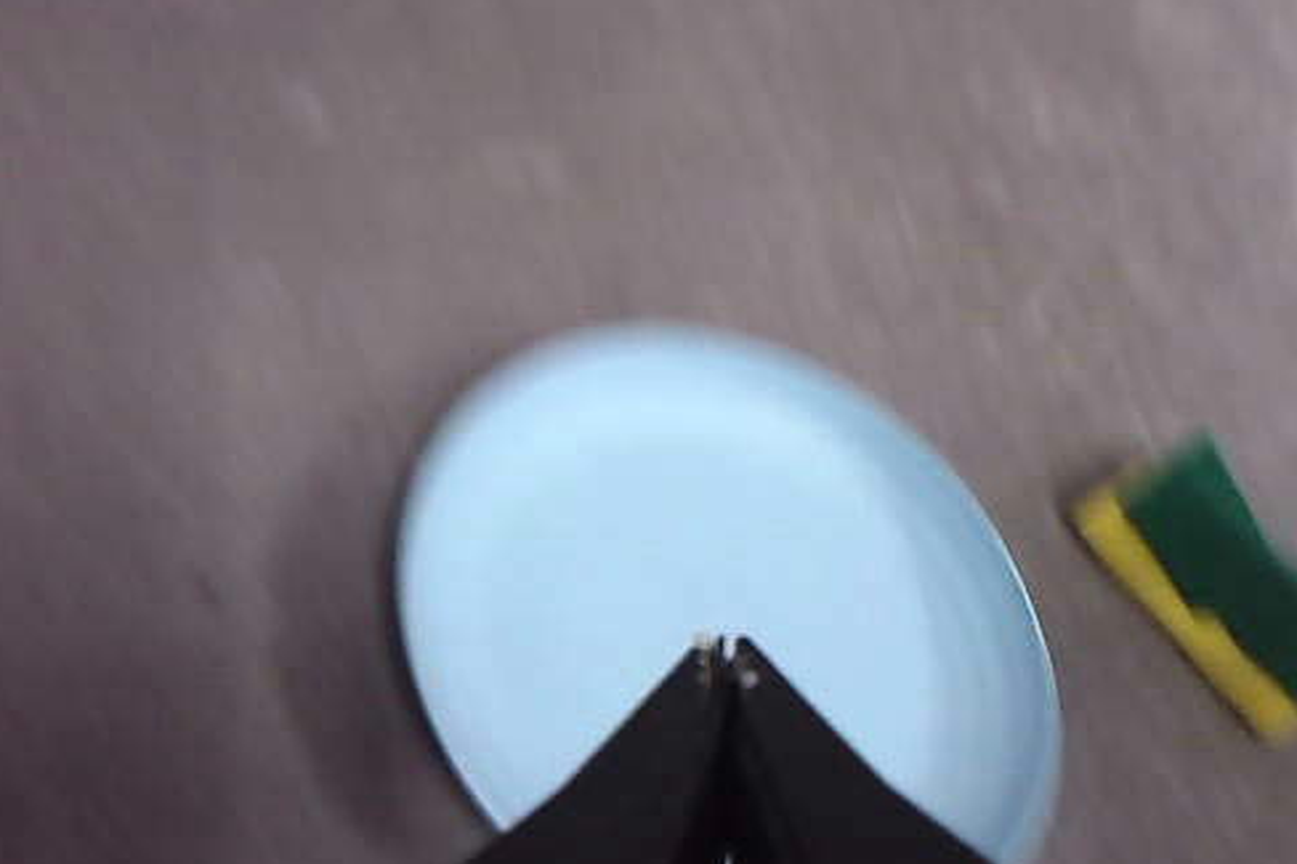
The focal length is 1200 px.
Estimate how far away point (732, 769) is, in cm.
11.1
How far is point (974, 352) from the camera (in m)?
0.502
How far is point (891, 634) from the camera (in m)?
0.386
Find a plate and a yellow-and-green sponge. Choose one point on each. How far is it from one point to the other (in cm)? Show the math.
Plate: at (641, 487), depth ≈ 37.8 cm
Yellow-and-green sponge: at (1263, 626), depth ≈ 42.8 cm
Offset across the image ≈ 22.2 cm
Depth offset = 42.8 − 37.8 = 5.0 cm
Total distance = √(offset across the image² + depth offset²) = √(22.2² + 5.0²) = 22.8 cm
